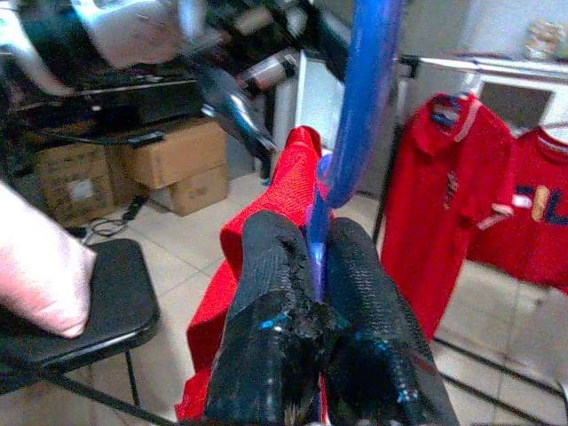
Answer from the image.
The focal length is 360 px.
(1) Is it pixel [326, 315] or pixel [213, 28] that's farther from the camera?
Solution: Pixel [213, 28].
(2) What depth would a depth sensor at the camera report for pixel [187, 43]? Roughly is fine. Write numbers in words.
Solution: Eight inches.
(3) Pixel [333, 58] closer than 4 inches to the lens? Return a boolean.
Solution: False
(4) Now find how far pixel [434, 264] is from pixel [187, 43]. Roughly is fine. Write numbers in words.
Solution: Thirty-four inches.
(5) Is pixel [15, 69] further back in the scene than pixel [434, 264]? Return a boolean.
Solution: False
(6) How far apart, point to point, are pixel [15, 69] and pixel [333, 58]? Roughly is fine. Write numbers in words.
Solution: Nine inches.
(7) What's the camera's distance to pixel [544, 308]? Roughly is fine. Write numbers in words.
Solution: Thirty-seven inches.
